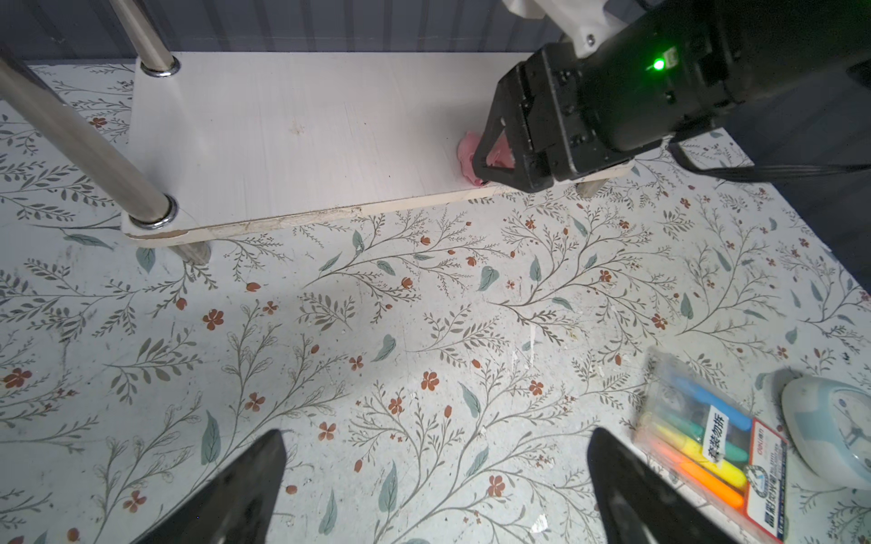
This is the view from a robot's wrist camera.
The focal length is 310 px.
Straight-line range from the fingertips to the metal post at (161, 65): 15.2 in.
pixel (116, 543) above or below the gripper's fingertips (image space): Below.
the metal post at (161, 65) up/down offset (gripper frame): Up by 4.8 in.
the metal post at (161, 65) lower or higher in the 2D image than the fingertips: Higher.
